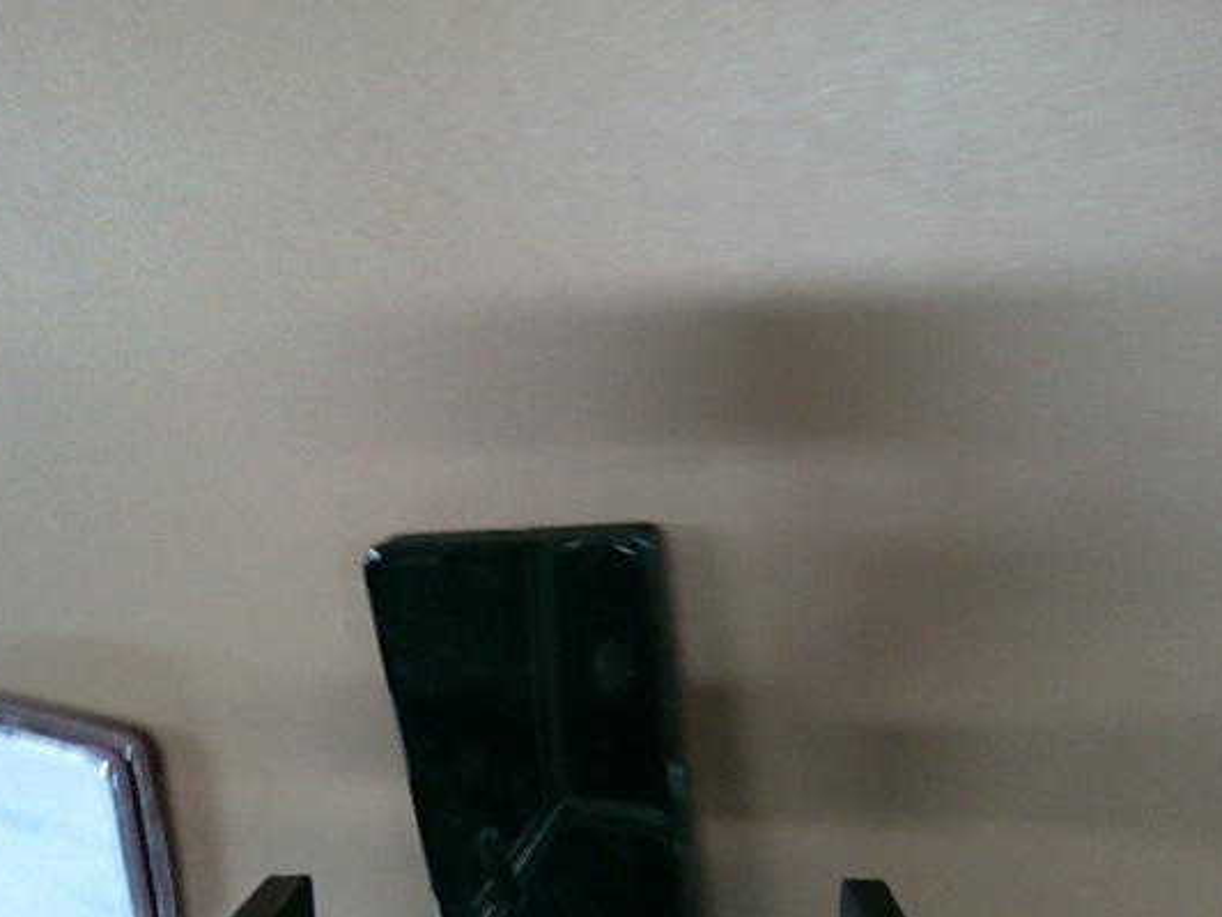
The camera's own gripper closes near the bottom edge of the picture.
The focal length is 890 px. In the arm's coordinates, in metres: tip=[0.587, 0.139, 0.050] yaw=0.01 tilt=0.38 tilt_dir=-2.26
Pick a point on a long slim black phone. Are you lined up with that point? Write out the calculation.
Long slim black phone: pixel (547, 794)
Spot straight below the gripper: (639, 757)
Offset right in the picture ~ -0.022 m
Offset up in the picture ~ -0.013 m
Picture right, in the arm's axes = (cos(yaw), sin(yaw)) = (cos(0.01), sin(0.01)) = (1.000, 0.010)
Picture up, in the arm's axes = (-sin(yaw), cos(yaw)) = (-0.010, 1.000)
Move = offset right * picture right + offset up * picture up = -0.022 * (1.000, 0.010) + (-0.013) * (-0.010, 1.000) = (-0.022, -0.013) m
New position = tip + move = (0.587, 0.139) + (-0.022, -0.013) = (0.565, 0.126) m
Distance to move = sqrt((-0.022)**2 + (-0.013)**2) = 0.026 m
Lined up (within 0.02 m)? 0.026 >= 0.02, so no
